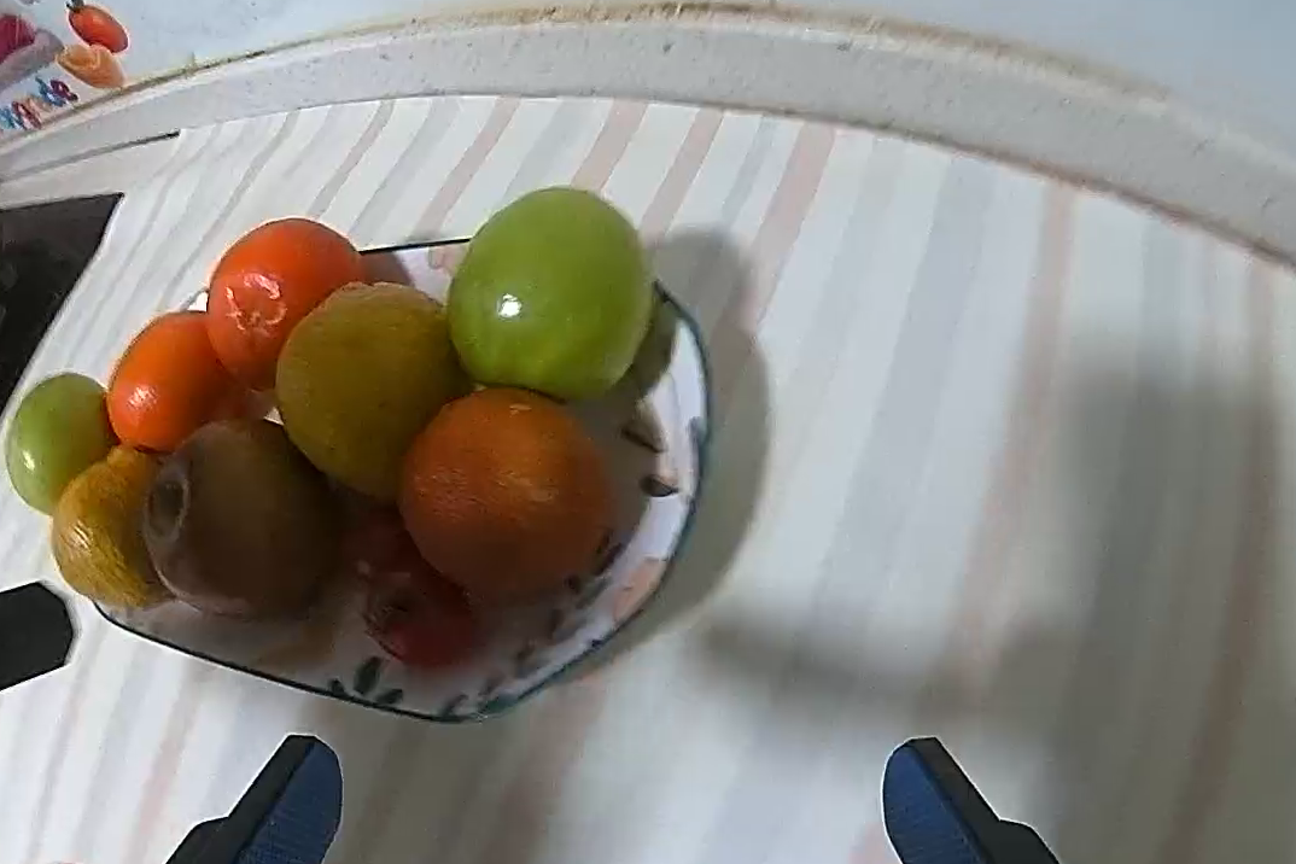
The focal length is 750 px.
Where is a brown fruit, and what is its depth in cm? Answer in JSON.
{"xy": [503, 486], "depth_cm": 17.3}
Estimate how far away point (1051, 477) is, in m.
0.19
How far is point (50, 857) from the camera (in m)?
0.26
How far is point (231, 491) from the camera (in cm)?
19.6
